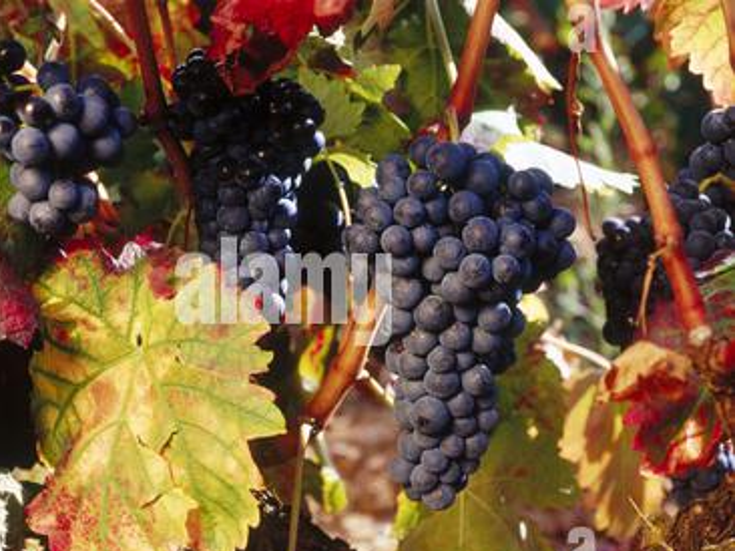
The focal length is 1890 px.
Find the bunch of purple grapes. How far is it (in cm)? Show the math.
Pixel: (454, 294)
Edges: (434, 507), (470, 145)
Apparent size = sqrt((470 - 434)^2 + (507 - 145)^2) = 364 px
Real size ≈ 16.5 cm
Depth = focal length * real size / apparent size = 1890 * 16.5 / 364 = 85.7 cm
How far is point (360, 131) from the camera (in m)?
1.024
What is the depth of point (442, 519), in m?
1.105
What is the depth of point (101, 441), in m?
0.885
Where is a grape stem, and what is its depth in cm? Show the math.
Pixel: (655, 198)
Edges: (599, 37), (703, 342)
Apparent size = sqrt((703 - 599)^2 + (342 - 37)^2) = 322 px
Real size ≈ 13.5 cm
Depth = focal length * real size / apparent size = 1890 * 13.5 / 322 = 79.2 cm
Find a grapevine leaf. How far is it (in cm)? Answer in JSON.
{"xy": [141, 423], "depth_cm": 88.1}
